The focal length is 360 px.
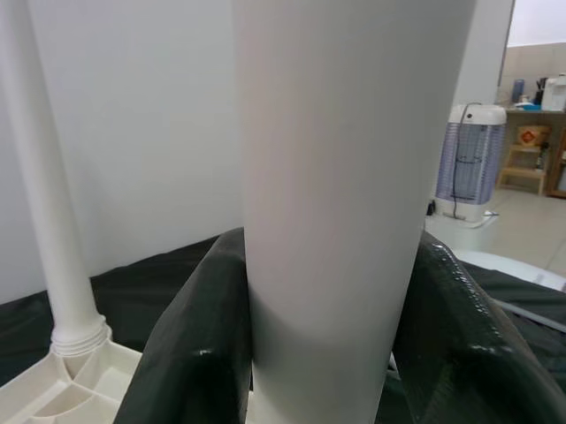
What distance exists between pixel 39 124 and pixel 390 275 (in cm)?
33.7

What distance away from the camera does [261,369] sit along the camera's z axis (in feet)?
0.25

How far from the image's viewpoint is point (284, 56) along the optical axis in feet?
0.18

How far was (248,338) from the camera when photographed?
0.07 meters

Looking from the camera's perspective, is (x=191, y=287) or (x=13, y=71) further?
(x=13, y=71)

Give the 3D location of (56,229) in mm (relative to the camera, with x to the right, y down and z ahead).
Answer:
(-212, 16, 325)

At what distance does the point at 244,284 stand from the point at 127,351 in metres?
0.36

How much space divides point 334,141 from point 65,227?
352mm

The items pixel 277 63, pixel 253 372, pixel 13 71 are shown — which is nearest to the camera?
pixel 277 63

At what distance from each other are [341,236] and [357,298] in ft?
0.04

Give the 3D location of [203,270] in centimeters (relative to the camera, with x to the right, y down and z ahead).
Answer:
(-1.6, 1.1, 6.8)

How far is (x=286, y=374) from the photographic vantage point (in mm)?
72

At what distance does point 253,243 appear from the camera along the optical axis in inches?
2.54

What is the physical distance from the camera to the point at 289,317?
0.06 m

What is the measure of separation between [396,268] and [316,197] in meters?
0.02

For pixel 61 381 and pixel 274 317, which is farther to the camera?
pixel 61 381

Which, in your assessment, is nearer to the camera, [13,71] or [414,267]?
[414,267]

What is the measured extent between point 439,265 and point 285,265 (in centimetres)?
3.0

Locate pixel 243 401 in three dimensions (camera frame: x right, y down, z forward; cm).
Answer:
(-0.8, 3.4, 6.4)

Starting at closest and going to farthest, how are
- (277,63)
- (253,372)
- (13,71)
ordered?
(277,63), (253,372), (13,71)

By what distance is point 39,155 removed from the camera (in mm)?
303

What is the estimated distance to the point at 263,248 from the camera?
0.06 meters

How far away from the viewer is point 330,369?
6.9 centimetres
